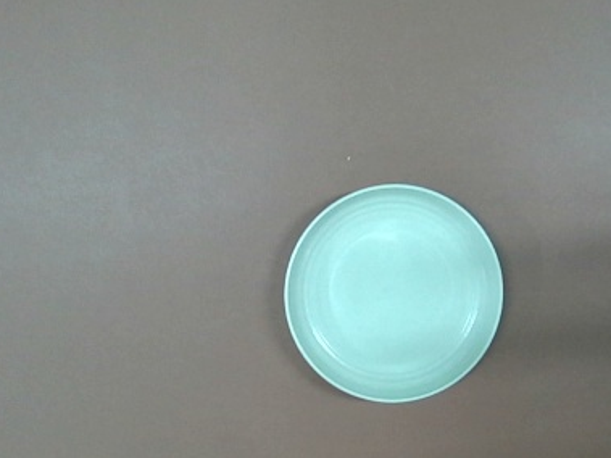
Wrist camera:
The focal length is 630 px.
width of the green plate?
[A] 18.2 cm [B] 28.7 cm [C] 7.3 cm [D] 11.5 cm
[A] 18.2 cm
distance from camera to the green plate?
[A] 53.9 cm [B] 191.4 cm [C] 101.6 cm
[A] 53.9 cm
